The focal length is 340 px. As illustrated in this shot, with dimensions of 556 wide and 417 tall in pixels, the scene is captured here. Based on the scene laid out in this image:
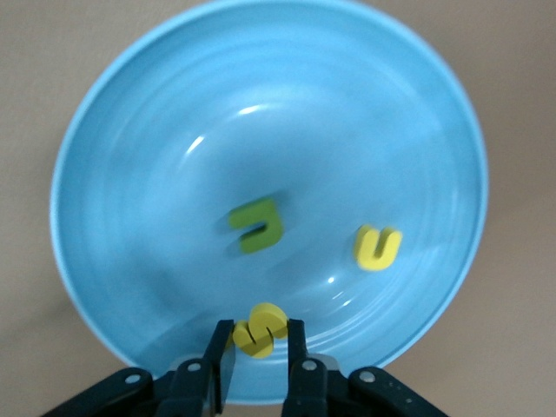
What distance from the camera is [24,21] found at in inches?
5.13

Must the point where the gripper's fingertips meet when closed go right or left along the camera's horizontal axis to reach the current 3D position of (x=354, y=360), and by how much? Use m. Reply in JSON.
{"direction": "right", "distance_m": 0.053}

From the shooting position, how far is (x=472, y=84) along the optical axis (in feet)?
0.557

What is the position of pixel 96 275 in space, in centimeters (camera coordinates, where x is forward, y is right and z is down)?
(15.3, -8.4, 2.9)

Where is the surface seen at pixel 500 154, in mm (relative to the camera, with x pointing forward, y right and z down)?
(186, 122, -32)

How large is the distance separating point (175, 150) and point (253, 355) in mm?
98

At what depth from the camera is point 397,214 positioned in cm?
17.9

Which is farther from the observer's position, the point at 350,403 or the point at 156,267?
the point at 156,267

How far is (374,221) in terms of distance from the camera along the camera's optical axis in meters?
0.179

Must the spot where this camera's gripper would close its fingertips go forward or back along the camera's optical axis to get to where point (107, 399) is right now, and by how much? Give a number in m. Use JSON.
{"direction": "back", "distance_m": 0.066}

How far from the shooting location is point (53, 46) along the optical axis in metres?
0.134

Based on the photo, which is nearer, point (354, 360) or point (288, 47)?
point (288, 47)

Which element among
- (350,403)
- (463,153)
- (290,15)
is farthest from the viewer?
(463,153)

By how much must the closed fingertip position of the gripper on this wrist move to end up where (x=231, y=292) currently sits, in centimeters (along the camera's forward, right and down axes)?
(1.4, -1.6, -2.0)

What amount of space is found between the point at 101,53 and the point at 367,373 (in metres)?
0.159

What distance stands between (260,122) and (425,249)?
0.363ft

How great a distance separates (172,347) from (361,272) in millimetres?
109

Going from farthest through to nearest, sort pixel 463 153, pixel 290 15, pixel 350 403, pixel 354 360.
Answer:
pixel 354 360 > pixel 463 153 > pixel 290 15 > pixel 350 403

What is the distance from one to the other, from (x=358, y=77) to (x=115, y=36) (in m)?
0.104

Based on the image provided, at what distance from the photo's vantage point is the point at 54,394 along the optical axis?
0.188 metres

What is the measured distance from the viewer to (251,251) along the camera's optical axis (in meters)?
0.167

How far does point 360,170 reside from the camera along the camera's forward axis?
16.9 cm

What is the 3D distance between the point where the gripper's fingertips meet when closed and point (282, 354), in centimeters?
3.5

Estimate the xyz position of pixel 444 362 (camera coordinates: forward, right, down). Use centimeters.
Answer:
(23.3, 11.4, 10.5)

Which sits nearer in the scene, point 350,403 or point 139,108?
point 350,403

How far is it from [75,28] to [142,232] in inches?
3.49

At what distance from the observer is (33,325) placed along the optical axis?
0.565 ft
